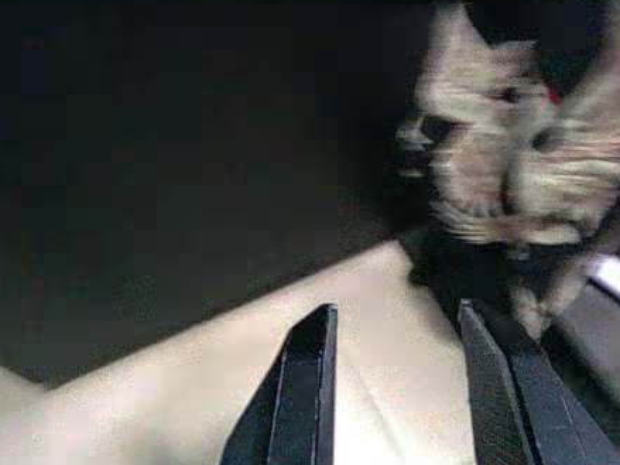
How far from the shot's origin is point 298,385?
81 millimetres

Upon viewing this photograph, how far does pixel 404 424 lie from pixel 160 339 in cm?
37.1

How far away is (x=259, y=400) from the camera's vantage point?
81 millimetres

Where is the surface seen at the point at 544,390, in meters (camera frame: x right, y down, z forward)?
(0.033, 0.022, 0.078)

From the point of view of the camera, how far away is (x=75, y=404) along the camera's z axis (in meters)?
0.833

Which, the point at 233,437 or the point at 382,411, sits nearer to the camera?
the point at 233,437

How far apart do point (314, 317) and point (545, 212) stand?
292 mm

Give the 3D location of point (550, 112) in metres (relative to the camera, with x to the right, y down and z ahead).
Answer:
(0.135, -0.067, 0.317)

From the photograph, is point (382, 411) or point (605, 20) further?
point (382, 411)

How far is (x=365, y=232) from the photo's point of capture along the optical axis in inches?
32.39

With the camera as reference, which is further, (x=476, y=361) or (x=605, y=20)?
(x=605, y=20)

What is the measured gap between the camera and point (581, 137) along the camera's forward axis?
1.017 ft

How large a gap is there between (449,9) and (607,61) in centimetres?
11.6

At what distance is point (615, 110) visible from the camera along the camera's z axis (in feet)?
0.948

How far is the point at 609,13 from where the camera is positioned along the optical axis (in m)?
0.262

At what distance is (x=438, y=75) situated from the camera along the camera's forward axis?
0.388 m

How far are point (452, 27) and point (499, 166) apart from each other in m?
0.098
